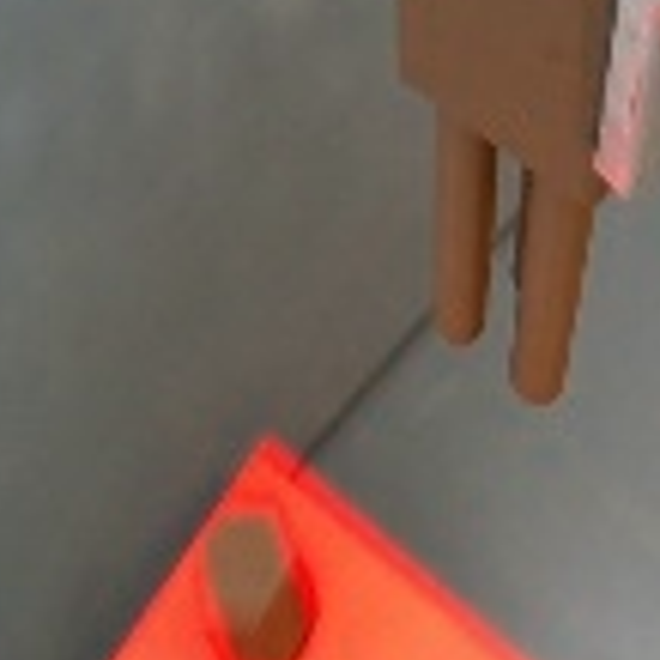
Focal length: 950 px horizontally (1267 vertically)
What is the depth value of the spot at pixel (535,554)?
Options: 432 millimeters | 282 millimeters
432 millimeters
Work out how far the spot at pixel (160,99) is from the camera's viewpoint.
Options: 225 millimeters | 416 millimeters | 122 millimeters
416 millimeters
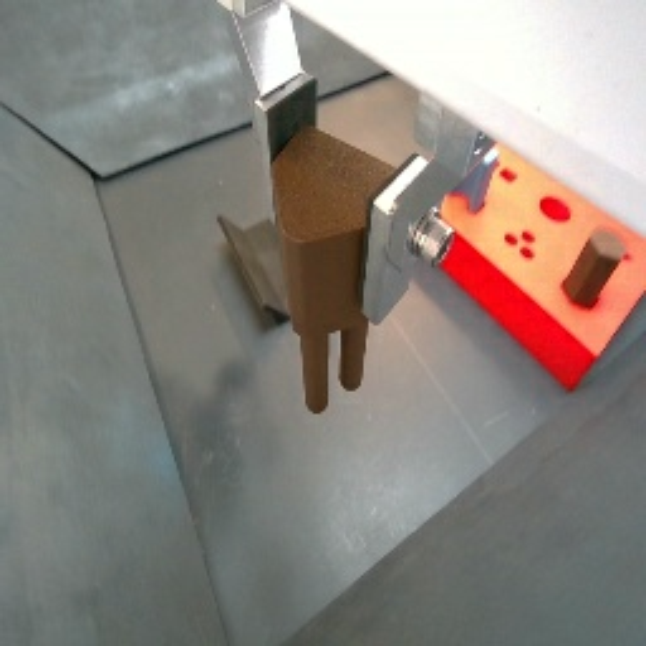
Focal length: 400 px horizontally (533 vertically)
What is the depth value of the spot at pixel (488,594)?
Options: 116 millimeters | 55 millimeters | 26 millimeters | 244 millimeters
244 millimeters
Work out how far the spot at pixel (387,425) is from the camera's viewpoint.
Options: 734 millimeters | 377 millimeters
377 millimeters
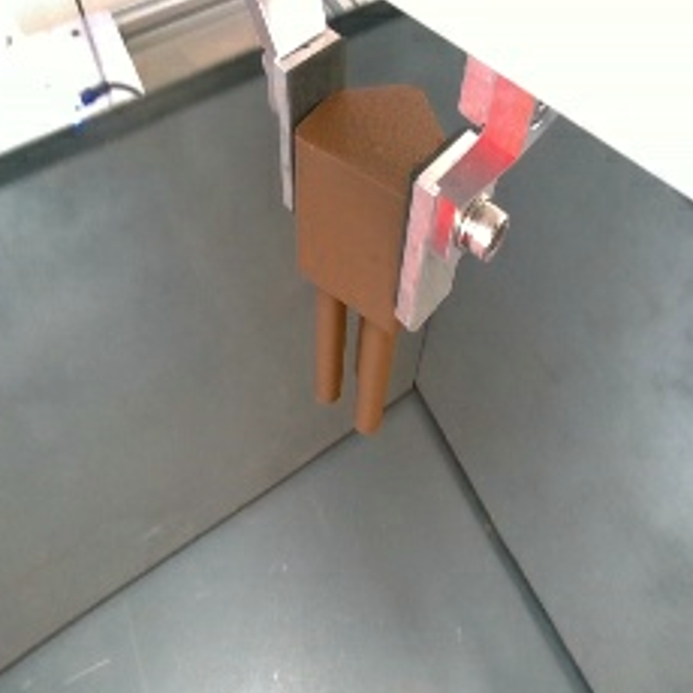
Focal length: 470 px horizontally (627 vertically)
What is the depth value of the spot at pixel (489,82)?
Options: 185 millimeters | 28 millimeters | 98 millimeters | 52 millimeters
98 millimeters
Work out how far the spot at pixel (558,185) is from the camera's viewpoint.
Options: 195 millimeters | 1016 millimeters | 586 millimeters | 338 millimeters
338 millimeters
